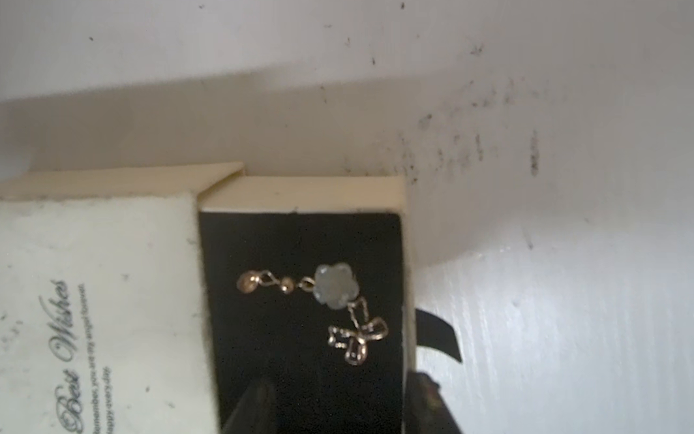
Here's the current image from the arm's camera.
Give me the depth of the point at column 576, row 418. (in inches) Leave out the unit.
5.9
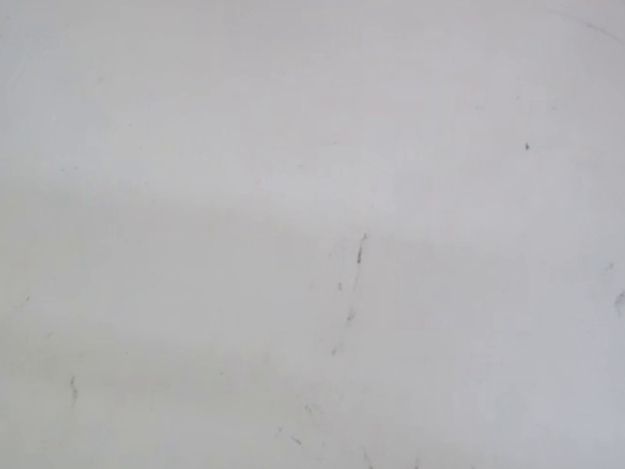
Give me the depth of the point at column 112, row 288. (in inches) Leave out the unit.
8.0
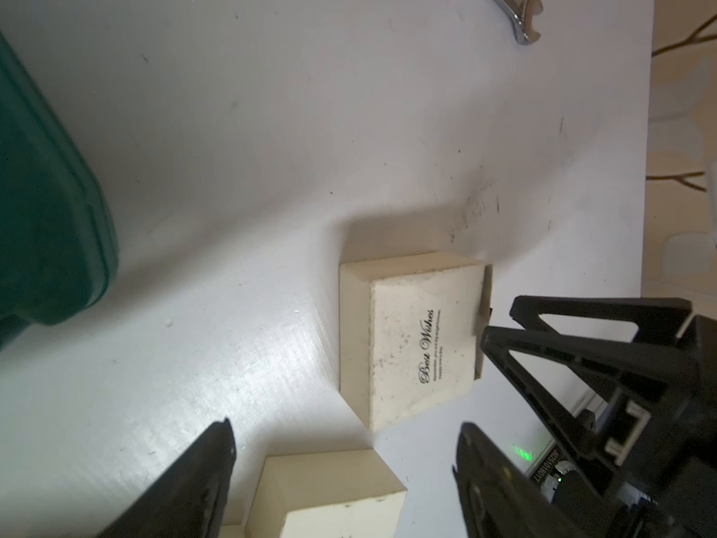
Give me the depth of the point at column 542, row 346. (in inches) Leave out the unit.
6.3
